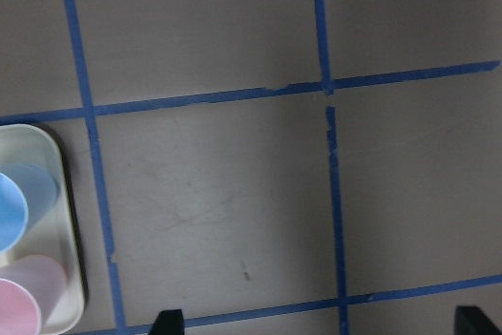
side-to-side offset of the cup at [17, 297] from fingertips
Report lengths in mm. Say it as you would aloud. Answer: Two hundred sixty-two millimetres left.
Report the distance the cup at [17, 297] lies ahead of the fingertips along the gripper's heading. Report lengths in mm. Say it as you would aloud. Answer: Two hundred forty-one millimetres.
